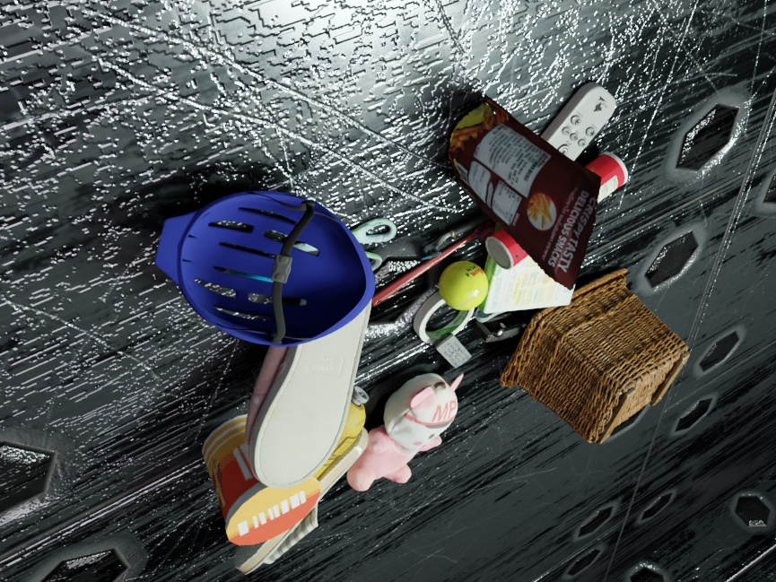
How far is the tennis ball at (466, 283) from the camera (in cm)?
108.8
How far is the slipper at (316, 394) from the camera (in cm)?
96.7
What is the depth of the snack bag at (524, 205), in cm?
89.7
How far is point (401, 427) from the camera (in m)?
1.19
